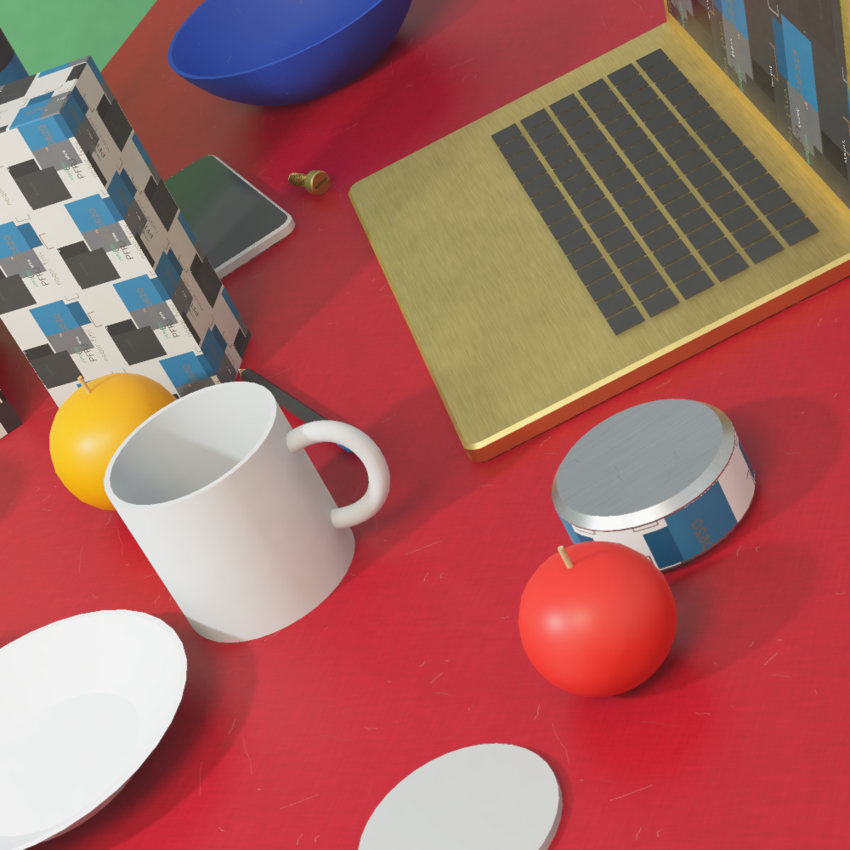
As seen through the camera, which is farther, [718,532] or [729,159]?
[729,159]

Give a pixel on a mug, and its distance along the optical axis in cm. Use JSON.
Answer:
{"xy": [245, 520], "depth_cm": 105.7}

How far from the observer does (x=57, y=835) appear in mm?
1027

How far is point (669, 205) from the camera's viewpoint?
3.988ft

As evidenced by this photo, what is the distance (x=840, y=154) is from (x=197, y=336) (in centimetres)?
36.3

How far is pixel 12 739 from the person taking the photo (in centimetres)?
110.4

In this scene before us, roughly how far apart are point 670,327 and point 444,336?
13.7 cm

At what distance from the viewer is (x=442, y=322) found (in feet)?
4.009

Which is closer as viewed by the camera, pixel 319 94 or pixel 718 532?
pixel 718 532

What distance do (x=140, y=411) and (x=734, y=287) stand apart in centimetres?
30.7

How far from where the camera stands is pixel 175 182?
151.6cm

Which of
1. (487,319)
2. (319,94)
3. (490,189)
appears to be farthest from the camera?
(319,94)

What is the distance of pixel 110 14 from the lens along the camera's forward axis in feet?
7.496

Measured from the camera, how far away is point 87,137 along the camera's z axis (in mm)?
1202

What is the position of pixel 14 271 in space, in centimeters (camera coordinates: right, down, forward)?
(-22.0, -8.2, 124.9)

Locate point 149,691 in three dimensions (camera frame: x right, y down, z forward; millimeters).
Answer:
(-127, 123, 1078)

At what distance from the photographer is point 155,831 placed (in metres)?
1.010

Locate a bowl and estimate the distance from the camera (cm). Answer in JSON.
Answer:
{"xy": [277, 36], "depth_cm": 162.2}

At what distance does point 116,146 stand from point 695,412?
0.377 metres
